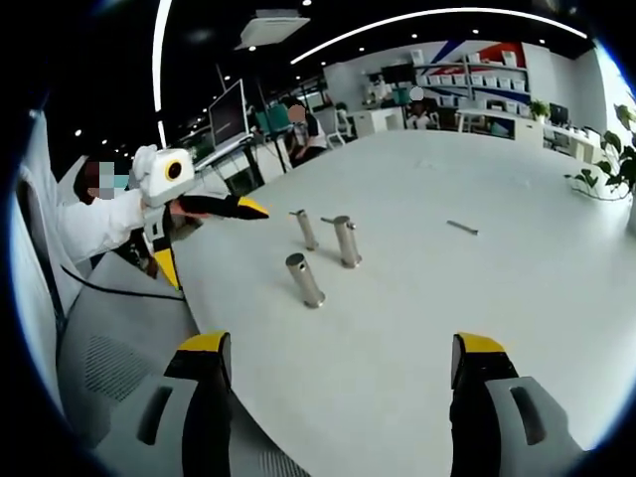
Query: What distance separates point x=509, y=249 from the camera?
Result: About 205 millimetres from the camera.
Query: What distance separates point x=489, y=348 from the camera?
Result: About 72 millimetres from the camera.
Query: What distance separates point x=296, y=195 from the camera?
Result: About 513 millimetres from the camera.
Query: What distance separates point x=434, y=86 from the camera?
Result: About 3496 millimetres from the camera.
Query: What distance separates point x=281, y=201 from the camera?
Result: About 510 millimetres from the camera.
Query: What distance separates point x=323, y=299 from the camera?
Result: About 232 millimetres from the camera.
